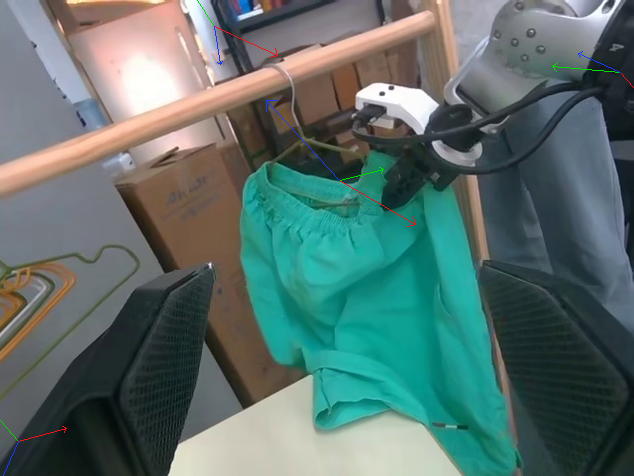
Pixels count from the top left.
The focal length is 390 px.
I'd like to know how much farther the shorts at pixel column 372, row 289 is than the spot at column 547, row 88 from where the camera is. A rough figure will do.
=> by 163 mm
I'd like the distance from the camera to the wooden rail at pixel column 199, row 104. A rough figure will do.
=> It's roughly 373 mm from the lens.
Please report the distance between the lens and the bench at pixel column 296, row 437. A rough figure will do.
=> Maybe 373 mm.
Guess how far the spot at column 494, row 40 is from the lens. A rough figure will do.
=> 279 mm from the camera.
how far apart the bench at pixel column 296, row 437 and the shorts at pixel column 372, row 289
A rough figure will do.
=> roughly 168 mm
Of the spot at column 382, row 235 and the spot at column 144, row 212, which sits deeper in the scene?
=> The spot at column 144, row 212, I'd say.
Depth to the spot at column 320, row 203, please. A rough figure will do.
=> Looks like 428 mm.
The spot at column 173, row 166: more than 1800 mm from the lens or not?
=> No.
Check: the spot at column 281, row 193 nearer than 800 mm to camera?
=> Yes.
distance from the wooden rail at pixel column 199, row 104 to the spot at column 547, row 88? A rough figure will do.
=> I get 293 mm.
